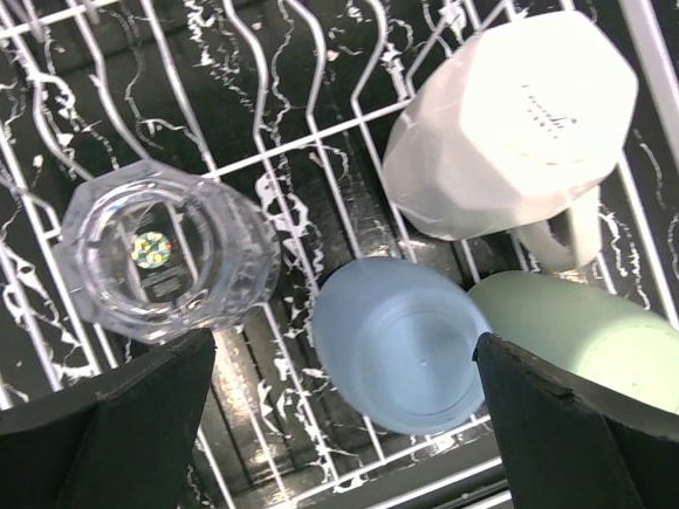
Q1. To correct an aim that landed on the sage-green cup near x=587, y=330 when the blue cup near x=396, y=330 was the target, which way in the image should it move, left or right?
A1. left

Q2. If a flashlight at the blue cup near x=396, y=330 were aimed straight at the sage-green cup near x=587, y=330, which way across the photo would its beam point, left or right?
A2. right

